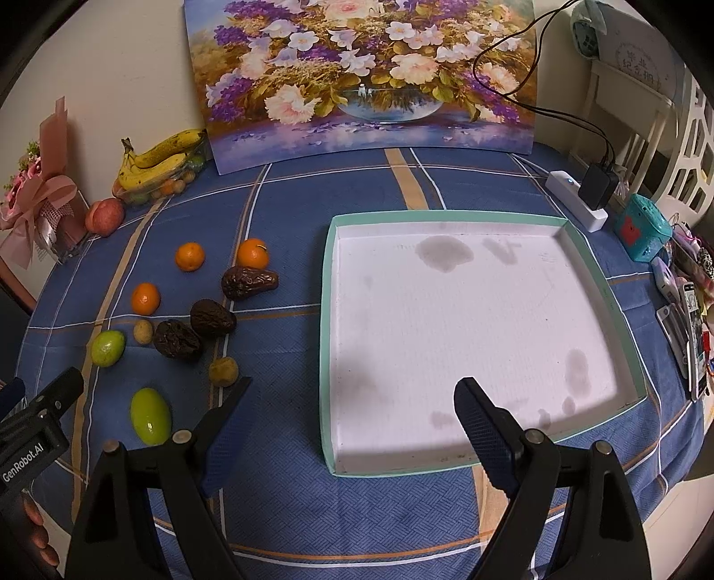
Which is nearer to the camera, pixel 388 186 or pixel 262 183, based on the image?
pixel 388 186

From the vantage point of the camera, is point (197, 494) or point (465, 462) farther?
point (465, 462)

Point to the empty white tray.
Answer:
[598,277]

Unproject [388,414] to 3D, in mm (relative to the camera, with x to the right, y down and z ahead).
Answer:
(24, 78, 187)

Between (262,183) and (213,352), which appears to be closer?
(213,352)

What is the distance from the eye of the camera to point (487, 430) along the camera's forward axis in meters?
0.077

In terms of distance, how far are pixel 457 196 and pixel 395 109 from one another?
0.189 m

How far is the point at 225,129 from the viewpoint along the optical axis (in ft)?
1.130

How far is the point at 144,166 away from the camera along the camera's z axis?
0.360 meters

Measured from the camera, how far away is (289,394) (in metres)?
0.201

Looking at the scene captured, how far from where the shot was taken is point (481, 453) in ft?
0.261

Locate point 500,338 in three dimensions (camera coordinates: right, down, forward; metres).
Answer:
(0.125, 0.027, 0.210)

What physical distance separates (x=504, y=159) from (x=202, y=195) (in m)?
0.519

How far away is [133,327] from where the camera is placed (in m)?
0.243

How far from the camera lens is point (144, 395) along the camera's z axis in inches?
6.76

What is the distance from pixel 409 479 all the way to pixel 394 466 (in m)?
0.016

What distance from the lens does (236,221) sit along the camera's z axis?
31.8 centimetres

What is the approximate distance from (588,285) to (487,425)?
27.1cm
